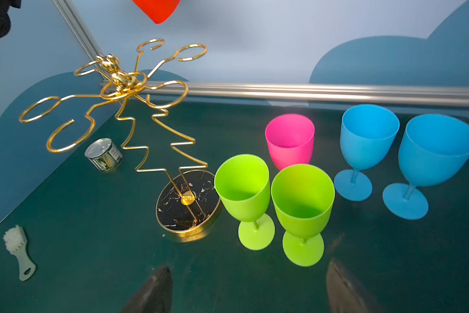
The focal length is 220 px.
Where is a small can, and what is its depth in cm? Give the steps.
Pixel: (102, 153)
Edge pixels: (93, 142), (117, 167)
Size in the image = sqrt((117 - 93)^2 + (167 - 142)^2) = 35 px
Real size ≈ 9.6 cm
Distance = focal length * real size / size in the image = 220 * 9.6 / 35 = 60.3 cm
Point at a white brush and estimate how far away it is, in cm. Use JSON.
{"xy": [16, 241], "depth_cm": 52.0}
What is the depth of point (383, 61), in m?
0.533
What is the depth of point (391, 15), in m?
0.468
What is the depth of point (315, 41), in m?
0.554
